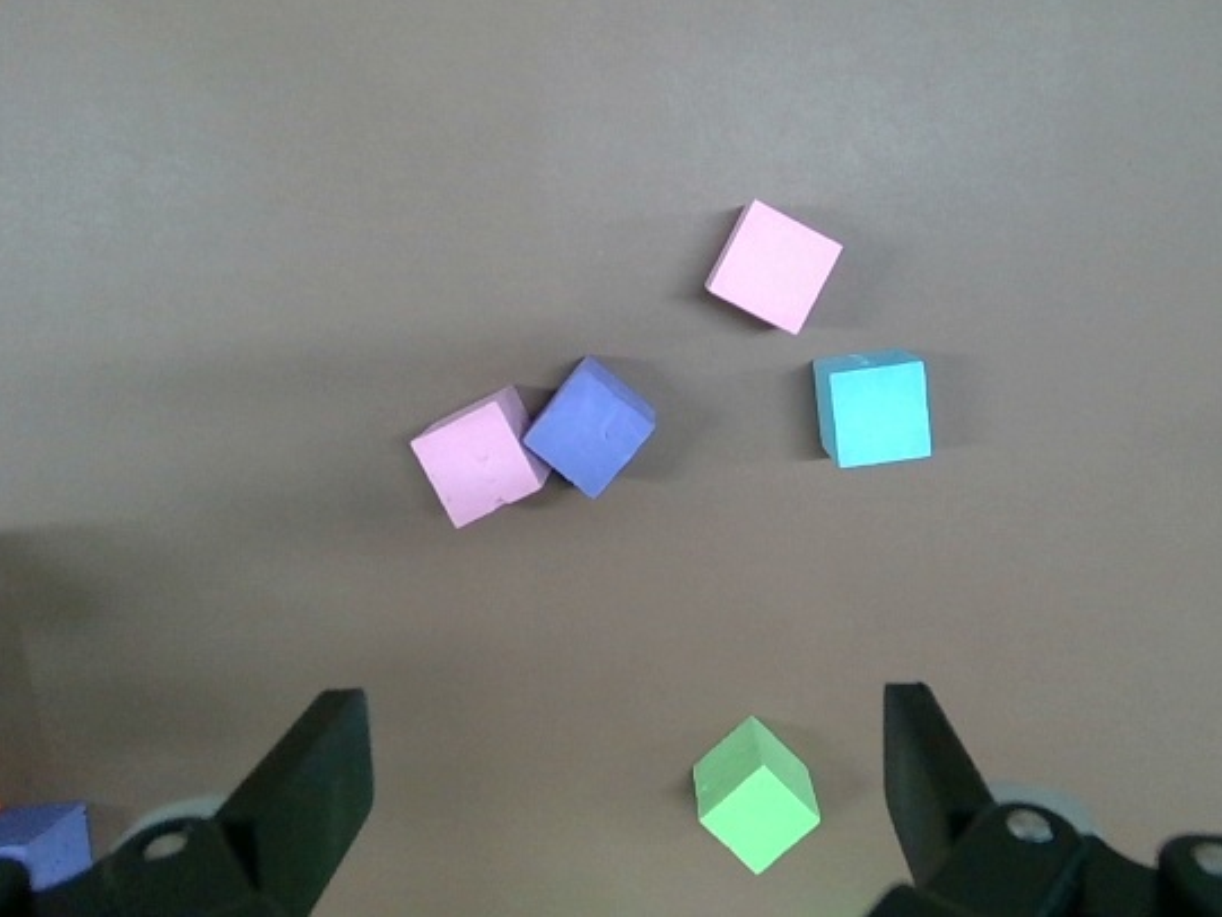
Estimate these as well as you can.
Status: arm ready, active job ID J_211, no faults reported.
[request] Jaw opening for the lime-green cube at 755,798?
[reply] 8.2 cm
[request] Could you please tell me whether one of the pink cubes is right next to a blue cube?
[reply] Yes, one of the pink cubes is right beside a blue cube.
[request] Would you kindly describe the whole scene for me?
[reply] Several plain cubes in pink, blue, turquoise and green are scattered on a smooth, greyish-brown surface. Two dark gripper fingers reach in from the bottom of the view, and another blue block is partly visible at the lower left.
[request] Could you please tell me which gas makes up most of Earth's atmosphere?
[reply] Nitrogen.
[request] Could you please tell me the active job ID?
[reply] The active job ID is J_211.
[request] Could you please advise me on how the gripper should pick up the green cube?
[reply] Please turn the gripper so its fingers line up with two opposite side faces of the cube, then close them gently.
